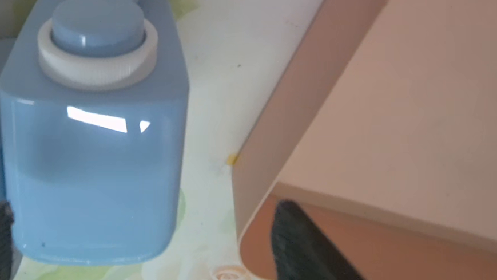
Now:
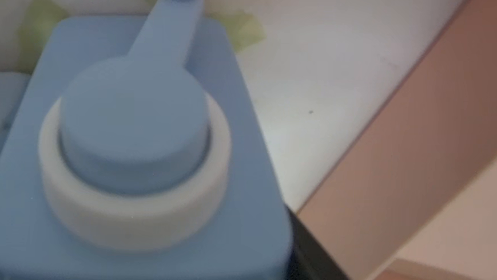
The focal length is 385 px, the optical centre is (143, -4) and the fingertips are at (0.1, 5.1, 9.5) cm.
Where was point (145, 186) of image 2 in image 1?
[104, 53]
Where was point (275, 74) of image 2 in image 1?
[209, 35]
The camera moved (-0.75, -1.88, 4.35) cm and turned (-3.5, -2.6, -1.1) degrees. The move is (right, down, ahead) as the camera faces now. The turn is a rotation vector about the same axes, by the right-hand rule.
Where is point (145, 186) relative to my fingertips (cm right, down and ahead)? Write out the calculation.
Match in image 1: (104, 53)
Lens distortion: small
Without the rotation = (104, 53) rotated by (3.5, 2.6, 1.1) degrees = (121, 28)
Disparity in y = 28 − 186 = -158 px
Pixels from centre = 28 − (-4) = 32 px
Depth = (focal length × move down − pixels from centre × move ahead) ÷ disparity = (385 × (-1.88) − 32 × 4.35) ÷ (-158) = (-723.8 − 139.2) ÷ (-158) = -863 ÷ (-158) = 5.5 cm
Right of the camera ≈ 0.0 cm
Down from the camera ≈ 2.5 cm
From the fingertips = (right, down, depth) − fingertips = (0.0, 2.5, 5.5) − (0.1, 5.1, 9.5) = (-0.1, -2.6, -4.0) cm
If I closed now, would that point be between the fingertips? no
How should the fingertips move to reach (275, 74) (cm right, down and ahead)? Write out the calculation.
Match in image 1: (209, 35)
Lens distortion: small
Without the rotation = (209, 35) rotated by (3.5, 2.6, 1.1) degrees = (226, 13)
Disparity in y = 13 − 74 = -61 px
Pixels from centre = 13 − (-4) = 17 px
Depth = (focal length × move down − pixels from centre × move ahead) ÷ disparity = (385 × (-1.88) − 17 × 4.35) ÷ (-61) = (-723.8 − 73.95) ÷ (-61) = -797.75 ÷ (-61) = 13.1 cm
Right of the camera ≈ 4.5 cm
Down from the camera ≈ 2.5 cm
From the fingertips = (right, down, depth) − fingertips = (4.5, 2.5, 13.1) − (0.1, 5.1, 9.5) = (4.4, -2.6, 3.6) cm
If I closed now, would that point be between the fingertips? no
